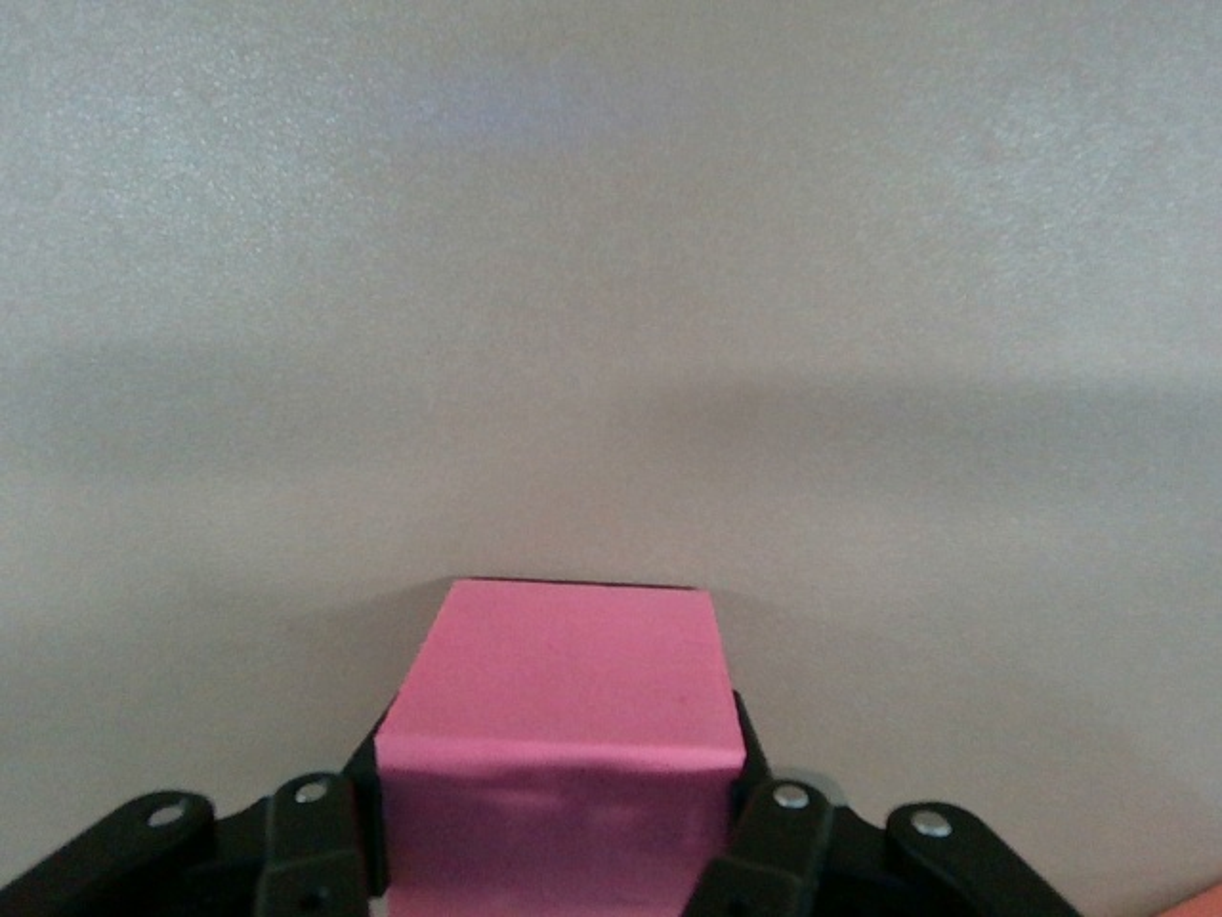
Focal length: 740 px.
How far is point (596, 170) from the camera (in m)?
0.151
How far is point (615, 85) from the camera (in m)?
0.147
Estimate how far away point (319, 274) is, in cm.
15.6
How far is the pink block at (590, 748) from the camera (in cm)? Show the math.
True span ≈ 5.9 cm
Opposite edges: (377, 748), (743, 748)
Span in the image = 743 − 377 = 366 px
Depth = focal length × true span / span in the image = 740 × 5.9 / 366 = 11.9 cm
